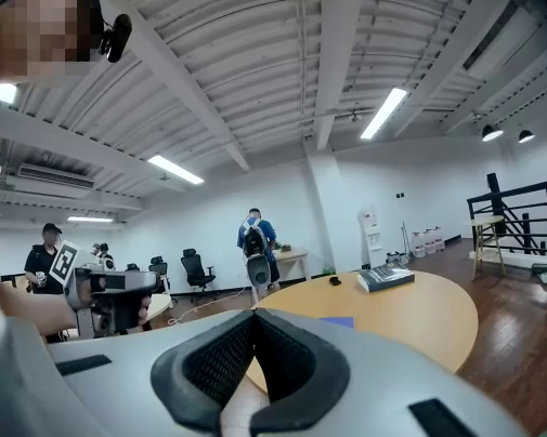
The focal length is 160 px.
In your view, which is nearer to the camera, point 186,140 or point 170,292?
point 186,140

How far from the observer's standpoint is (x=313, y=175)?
3.357 meters

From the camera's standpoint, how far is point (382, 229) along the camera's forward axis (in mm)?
3279

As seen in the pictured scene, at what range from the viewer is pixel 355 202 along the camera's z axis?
11.189 feet

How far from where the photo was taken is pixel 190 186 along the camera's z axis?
3.814 m

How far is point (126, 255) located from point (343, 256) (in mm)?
6173

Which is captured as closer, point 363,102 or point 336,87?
point 336,87

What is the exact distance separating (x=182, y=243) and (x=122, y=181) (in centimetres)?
210.0

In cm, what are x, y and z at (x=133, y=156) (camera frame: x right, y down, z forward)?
(-245.4, -117.1, 224.1)

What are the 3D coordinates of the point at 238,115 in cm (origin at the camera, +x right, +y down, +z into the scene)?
(-50.3, -161.5, 229.2)

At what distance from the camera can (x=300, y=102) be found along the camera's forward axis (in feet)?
7.533

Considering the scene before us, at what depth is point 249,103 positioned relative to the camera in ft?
6.843

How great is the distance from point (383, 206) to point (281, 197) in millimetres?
2292

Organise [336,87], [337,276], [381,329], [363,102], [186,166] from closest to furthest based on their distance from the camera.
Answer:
[381,329] < [337,276] < [336,87] < [363,102] < [186,166]

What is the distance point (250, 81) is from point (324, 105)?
3.479 feet

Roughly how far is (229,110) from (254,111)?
387mm

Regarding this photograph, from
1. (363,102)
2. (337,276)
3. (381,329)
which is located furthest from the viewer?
(363,102)

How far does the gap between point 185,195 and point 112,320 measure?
423.4 cm

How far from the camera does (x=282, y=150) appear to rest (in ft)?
11.827

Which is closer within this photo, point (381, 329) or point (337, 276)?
point (381, 329)

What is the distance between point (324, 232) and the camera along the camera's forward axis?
3.424 m

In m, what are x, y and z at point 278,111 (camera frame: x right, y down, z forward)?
(0.119, -1.754, 2.465)

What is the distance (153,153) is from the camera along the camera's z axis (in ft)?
7.844
